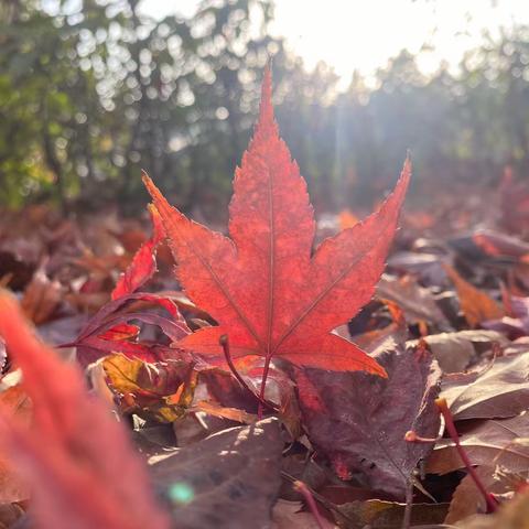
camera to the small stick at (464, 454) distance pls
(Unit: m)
0.205 metres

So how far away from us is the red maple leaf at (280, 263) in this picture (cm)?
23.0 centimetres

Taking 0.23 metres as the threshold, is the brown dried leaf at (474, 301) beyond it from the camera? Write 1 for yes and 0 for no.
1

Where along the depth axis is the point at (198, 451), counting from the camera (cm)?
20.8 centimetres

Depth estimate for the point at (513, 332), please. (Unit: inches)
13.6 inches

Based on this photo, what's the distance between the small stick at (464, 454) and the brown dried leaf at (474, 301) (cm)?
17.5 centimetres

